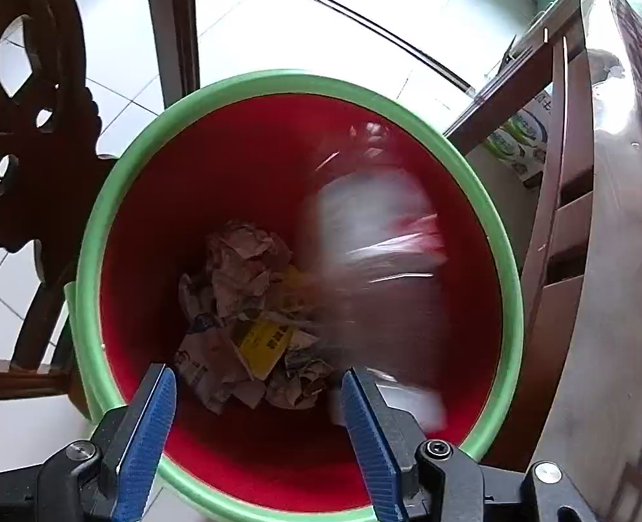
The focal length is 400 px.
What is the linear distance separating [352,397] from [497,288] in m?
0.155

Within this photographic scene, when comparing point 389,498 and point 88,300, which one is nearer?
point 389,498

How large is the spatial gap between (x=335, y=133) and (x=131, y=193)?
5.12 inches

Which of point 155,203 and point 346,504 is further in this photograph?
point 155,203

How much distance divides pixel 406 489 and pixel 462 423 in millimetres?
148

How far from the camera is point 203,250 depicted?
1.133 feet

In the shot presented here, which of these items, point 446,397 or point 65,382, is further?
point 65,382

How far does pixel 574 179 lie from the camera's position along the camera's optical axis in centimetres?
26.2

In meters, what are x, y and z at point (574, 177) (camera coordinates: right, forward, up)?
(0.201, 0.261, 0.064)

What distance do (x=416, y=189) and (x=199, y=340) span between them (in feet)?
0.761

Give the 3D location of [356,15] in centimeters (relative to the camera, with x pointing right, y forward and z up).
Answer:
(15.8, 121.5, 86.2)

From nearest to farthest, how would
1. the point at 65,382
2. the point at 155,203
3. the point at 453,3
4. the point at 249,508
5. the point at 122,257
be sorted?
the point at 249,508, the point at 122,257, the point at 155,203, the point at 65,382, the point at 453,3

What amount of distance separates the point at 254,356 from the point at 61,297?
0.617 feet

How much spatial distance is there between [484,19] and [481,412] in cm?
189.5

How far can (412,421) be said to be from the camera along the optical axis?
0.308 feet

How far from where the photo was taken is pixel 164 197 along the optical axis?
0.226 metres

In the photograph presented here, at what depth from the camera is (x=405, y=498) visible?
70 mm

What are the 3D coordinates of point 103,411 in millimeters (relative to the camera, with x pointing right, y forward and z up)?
(-94, 147, -67)

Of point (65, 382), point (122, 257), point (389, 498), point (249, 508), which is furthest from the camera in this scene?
point (65, 382)

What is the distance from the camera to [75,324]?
15.6 cm

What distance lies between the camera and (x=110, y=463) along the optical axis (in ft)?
0.218

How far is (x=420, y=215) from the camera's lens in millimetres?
262

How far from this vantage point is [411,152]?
239 millimetres
